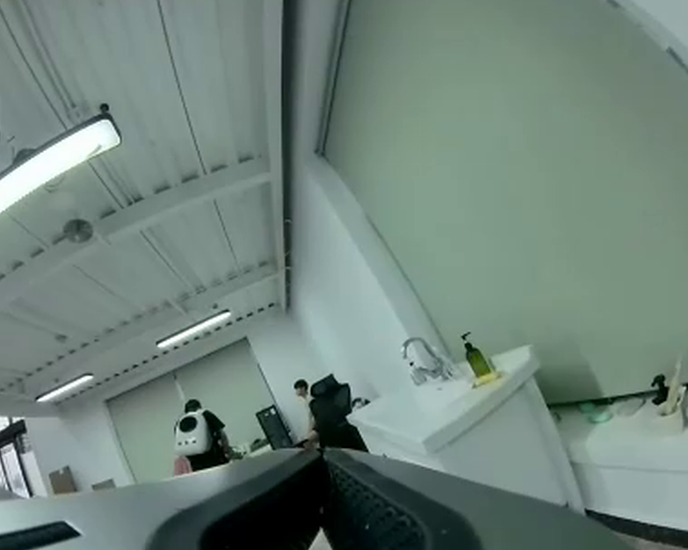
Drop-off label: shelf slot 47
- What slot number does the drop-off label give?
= The label gives slot 47.
- does the vanity located at (474,398) exceed 2 feet in distance from the camera
Answer yes or no.
= Yes
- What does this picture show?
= It shows a tilted view of a white-walled room with a sink on the right and people in the background.
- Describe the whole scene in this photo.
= The view is tilted and shows a bright indoor room with a white ceiling, long lights and large pale blinds. On the right is a white sink with a silver faucet and a green pump bottle. People are in the background near a dark office chair and a screen, and part of a gripper shows along the bottom edge.
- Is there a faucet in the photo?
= Yes, there is.
- What's the distance to the surface at (342,104) from the camera position? Answer in feet. Leave out the unit.
= 5.2
